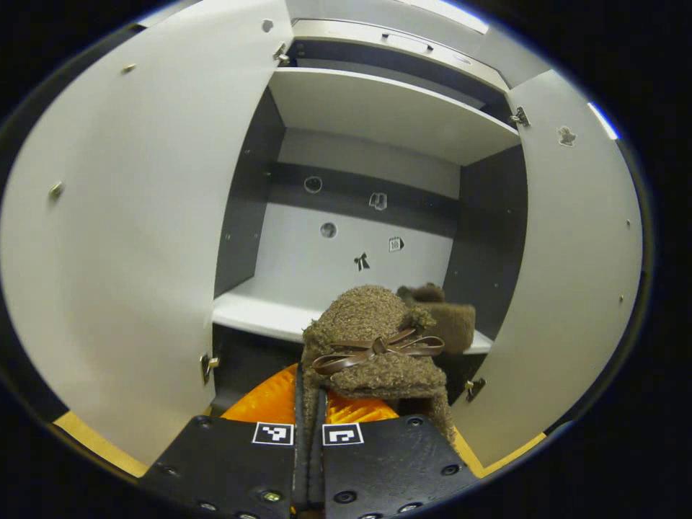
Q: Range to the fuzzy brown shoe near (370, 346) (cm)? Round it.
A: 12
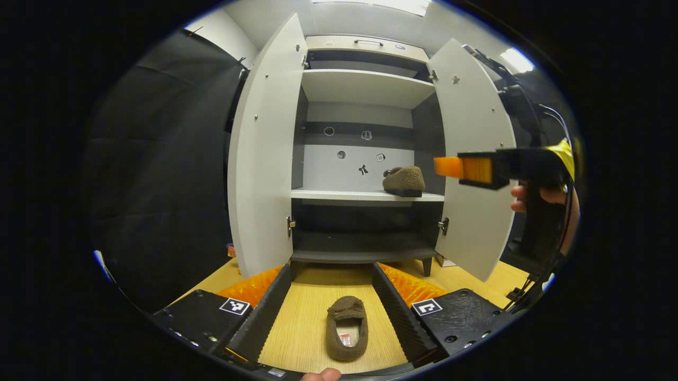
Q: Range to pixel (445, 142) (cm)? Round it.
A: 41
